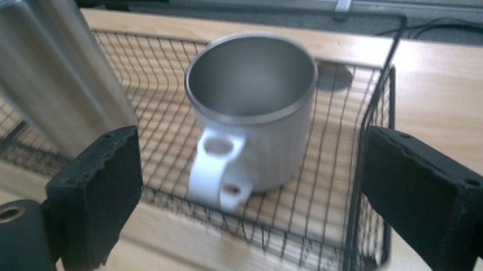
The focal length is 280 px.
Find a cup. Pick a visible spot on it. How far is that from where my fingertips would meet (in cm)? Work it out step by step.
Where the fingertips would meet: at (249, 140), depth ≈ 11.2 cm
Cup: at (251, 75), depth ≈ 23.1 cm
Forward = object depth − fingertip depth = 23.1 − 11.2 = 11.9 cm
Right of the fingertips ≈ 1.1 cm
Down from the fingertips ≈ -4.6 cm
Total distance = √(forward² + right² + down²) = √(11.9² + 1.1² + (-4.6)²) = 12.8 cm
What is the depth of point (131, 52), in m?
0.397
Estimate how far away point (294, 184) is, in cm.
23.9
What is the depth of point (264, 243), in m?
0.213
